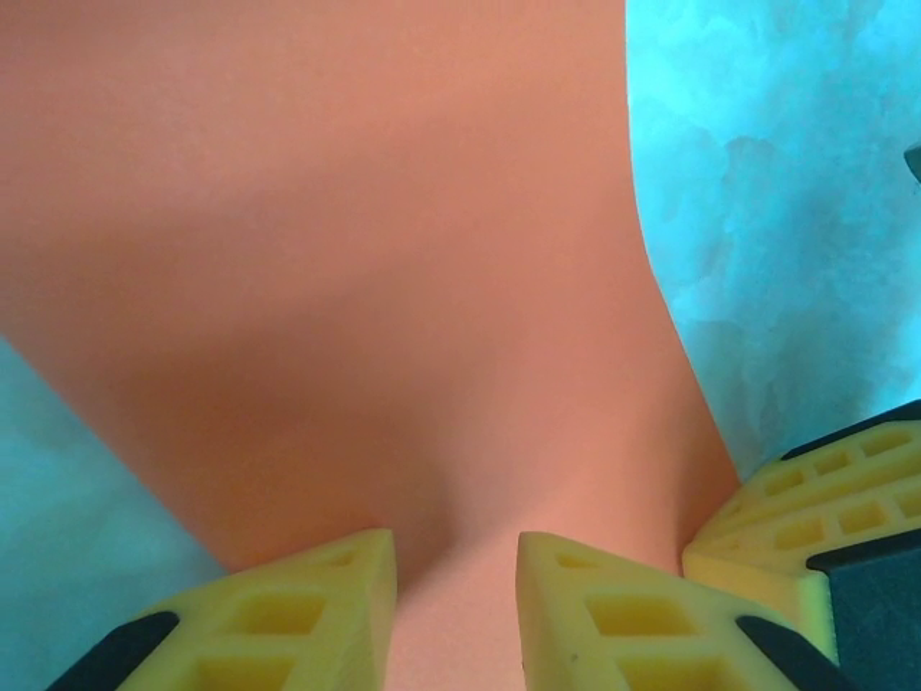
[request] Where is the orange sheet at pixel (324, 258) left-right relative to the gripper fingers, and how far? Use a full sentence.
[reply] The sideways correction needed to align the end effector with the orange sheet at pixel (324, 258) is 2.0 centimeters to the left.
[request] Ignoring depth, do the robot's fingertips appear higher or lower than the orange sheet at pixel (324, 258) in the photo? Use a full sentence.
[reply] The robot's fingertips are lower in the photo.
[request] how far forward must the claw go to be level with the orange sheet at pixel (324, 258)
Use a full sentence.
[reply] The approach depth from the fingertips to the orange sheet at pixel (324, 258) is about 1.2 centimeters.
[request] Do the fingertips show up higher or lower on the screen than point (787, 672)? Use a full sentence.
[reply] The fingertips are higher in the image.
